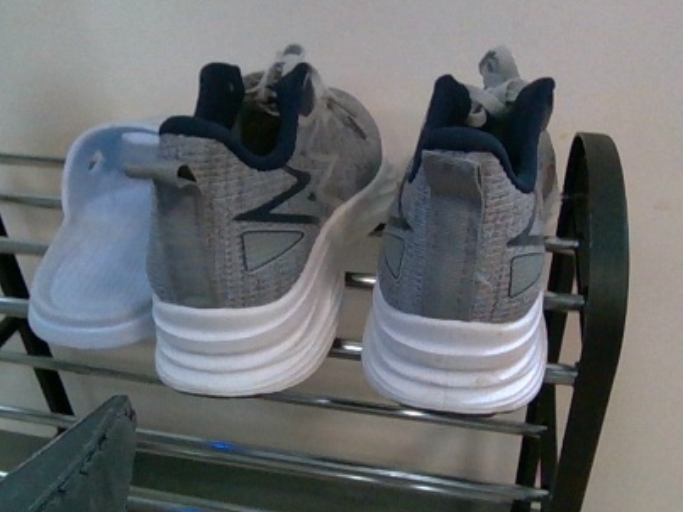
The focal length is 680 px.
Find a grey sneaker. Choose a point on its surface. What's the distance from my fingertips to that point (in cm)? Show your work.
Where the fingertips would meet: pixel (412, 419), depth ≈ 10.0 cm
Grey sneaker: pixel (455, 336), depth ≈ 28.3 cm
Forward = object depth − fingertip depth = 28.3 − 10.0 = 18.3 cm
Right of the fingertips ≈ 3.2 cm
Down from the fingertips ≈ 0.6 cm
Distance = √(forward² + right² + down²) = √(18.3² + 3.2² + 0.6²) = 18.6 cm
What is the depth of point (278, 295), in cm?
30.3
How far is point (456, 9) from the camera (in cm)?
48.1
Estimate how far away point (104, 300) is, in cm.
35.1
